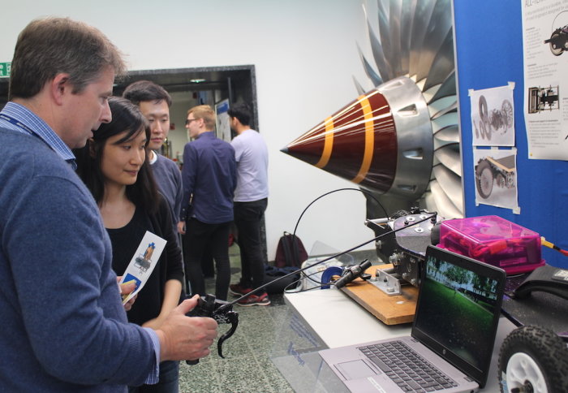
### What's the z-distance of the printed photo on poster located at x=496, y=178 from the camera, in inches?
I'd say 108.2 in.

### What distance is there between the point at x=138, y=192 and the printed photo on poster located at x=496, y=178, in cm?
Roughly 127.0 cm in a straight line.

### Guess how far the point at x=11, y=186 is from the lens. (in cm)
About 190.6 cm.

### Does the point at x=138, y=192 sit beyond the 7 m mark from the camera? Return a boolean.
false

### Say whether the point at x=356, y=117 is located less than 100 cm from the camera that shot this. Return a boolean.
false

